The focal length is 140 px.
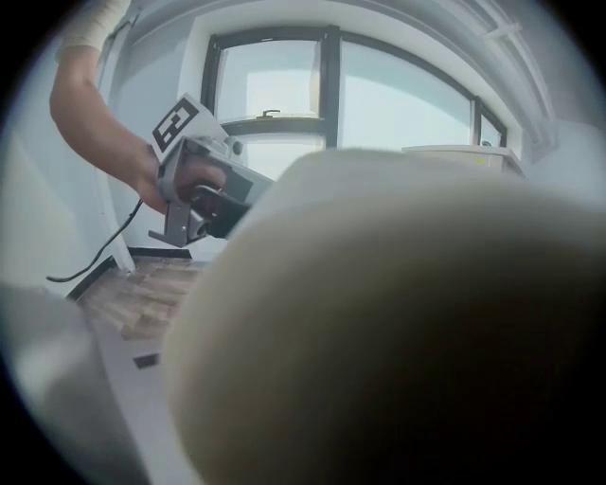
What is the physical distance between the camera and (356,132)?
2.936ft

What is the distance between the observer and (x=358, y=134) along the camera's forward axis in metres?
0.901

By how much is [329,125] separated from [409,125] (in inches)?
29.35

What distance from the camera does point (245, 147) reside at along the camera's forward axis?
0.910m

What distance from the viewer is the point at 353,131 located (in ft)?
2.923

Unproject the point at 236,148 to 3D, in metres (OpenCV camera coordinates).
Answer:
(-0.090, -0.123, 0.158)

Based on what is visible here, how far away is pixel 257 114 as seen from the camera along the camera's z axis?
31.55 inches

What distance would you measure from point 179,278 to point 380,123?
1867 mm

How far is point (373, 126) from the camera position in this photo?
0.871 meters

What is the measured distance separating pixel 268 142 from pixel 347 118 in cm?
61.8

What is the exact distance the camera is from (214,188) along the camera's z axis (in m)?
0.130

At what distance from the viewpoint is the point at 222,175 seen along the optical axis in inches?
4.99

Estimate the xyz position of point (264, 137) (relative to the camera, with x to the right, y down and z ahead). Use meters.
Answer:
(-0.292, -0.754, 0.883)

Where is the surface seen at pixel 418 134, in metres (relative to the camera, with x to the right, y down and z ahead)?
(0.993, -0.941, 0.883)

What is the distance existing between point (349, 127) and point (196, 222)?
1204 millimetres

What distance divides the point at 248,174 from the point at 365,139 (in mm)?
1192

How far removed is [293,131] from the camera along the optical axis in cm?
83.7
